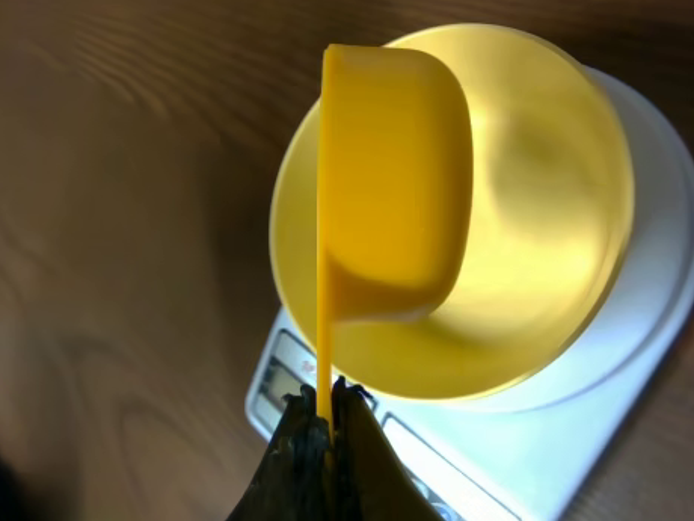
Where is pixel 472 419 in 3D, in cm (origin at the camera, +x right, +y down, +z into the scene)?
(4.9, 6.2, 19.6)

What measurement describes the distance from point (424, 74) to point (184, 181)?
0.29 meters

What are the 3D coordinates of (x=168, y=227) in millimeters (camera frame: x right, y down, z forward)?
(-135, -25, 360)

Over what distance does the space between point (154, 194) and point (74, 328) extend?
15.0 centimetres

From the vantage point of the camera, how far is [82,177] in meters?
0.45

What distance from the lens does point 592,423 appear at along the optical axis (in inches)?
6.90

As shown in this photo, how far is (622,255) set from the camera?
0.12 metres

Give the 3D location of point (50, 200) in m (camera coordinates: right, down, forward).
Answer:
(-0.303, -0.062, 0.477)

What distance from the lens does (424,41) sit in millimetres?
161

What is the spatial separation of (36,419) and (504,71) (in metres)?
0.48

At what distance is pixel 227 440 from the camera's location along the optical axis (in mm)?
299

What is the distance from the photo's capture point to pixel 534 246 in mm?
169

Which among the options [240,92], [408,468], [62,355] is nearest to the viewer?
[408,468]

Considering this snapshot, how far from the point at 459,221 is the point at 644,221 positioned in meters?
0.10

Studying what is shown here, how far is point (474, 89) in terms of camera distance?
0.17m

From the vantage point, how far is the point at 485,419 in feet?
0.64

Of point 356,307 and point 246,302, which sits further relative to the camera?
point 246,302

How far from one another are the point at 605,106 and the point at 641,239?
5.5 centimetres

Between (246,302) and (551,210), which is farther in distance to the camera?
(246,302)

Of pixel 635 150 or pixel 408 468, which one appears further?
pixel 408 468

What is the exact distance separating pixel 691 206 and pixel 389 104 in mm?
122

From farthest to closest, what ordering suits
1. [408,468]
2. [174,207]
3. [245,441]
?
[174,207] > [245,441] > [408,468]

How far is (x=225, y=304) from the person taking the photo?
0.32 meters
